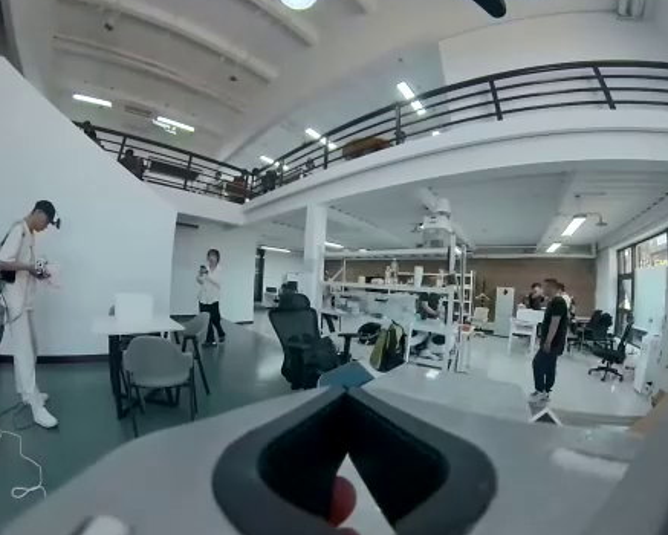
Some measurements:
Question: What distance is the spot at pixel (349, 81) from the camera at in feet? Leave out the unit.
Answer: 11.9

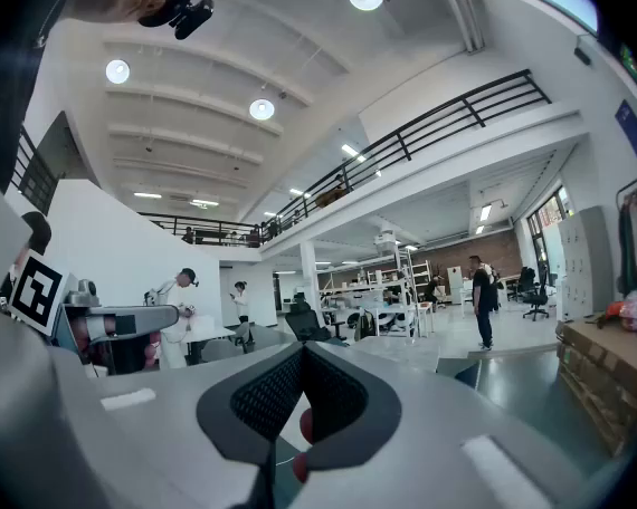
Question: What distance is the spot at pixel (377, 136) from the camera at in feet? Leave out the unit.
Answer: 9.2

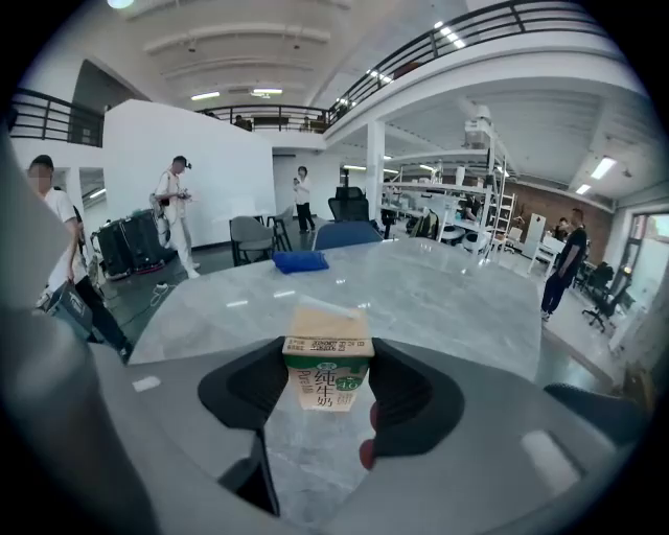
Question: What distance is the spot at pixel (234, 132) from the camera at in feet? Leave out the unit.
Answer: 7.1

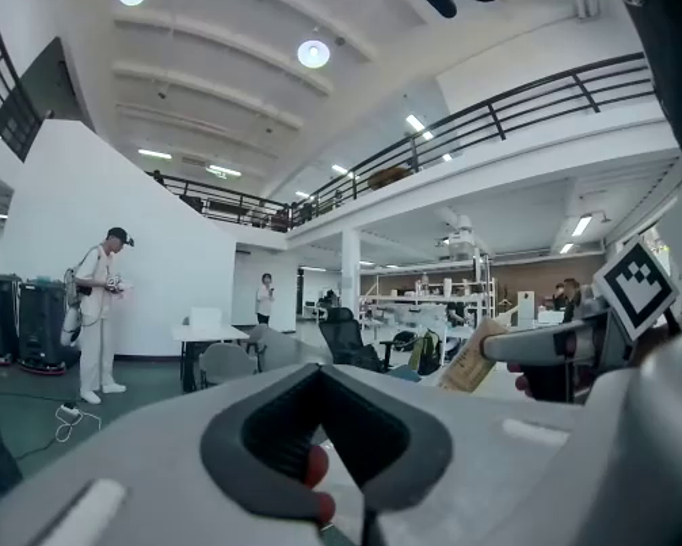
Question: What distance is the spot at pixel (164, 308) from the camera at in feet? Leave out the unit.
Answer: 7.5

